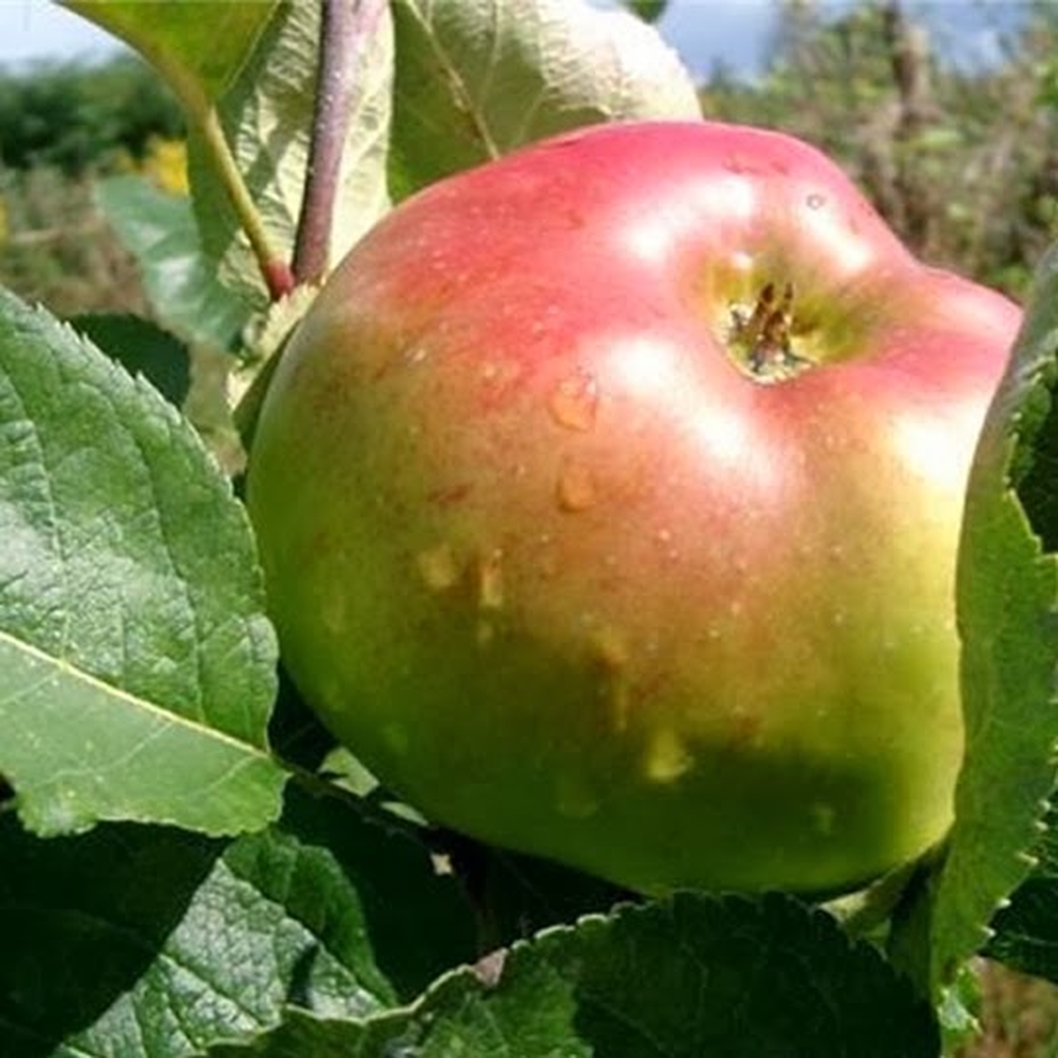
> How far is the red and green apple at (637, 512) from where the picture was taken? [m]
0.378 m
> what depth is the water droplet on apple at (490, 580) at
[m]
0.377 m
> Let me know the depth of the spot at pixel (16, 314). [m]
0.396 m
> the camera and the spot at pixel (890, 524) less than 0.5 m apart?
yes
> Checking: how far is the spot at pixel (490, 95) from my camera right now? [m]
0.469 m
